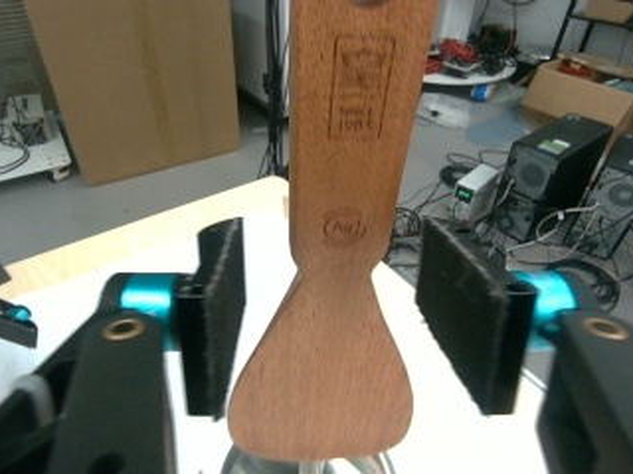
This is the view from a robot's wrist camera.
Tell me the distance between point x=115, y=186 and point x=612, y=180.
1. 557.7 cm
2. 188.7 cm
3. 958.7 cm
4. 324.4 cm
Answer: 2.
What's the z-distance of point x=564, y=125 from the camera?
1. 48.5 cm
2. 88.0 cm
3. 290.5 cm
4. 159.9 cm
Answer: 4.
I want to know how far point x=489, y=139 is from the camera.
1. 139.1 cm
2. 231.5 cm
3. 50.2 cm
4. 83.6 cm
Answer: 2.
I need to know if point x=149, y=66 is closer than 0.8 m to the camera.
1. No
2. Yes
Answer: 1.
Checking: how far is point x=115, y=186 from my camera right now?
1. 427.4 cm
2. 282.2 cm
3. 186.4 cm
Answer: 3.
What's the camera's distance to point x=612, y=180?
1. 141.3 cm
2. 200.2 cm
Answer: 1.
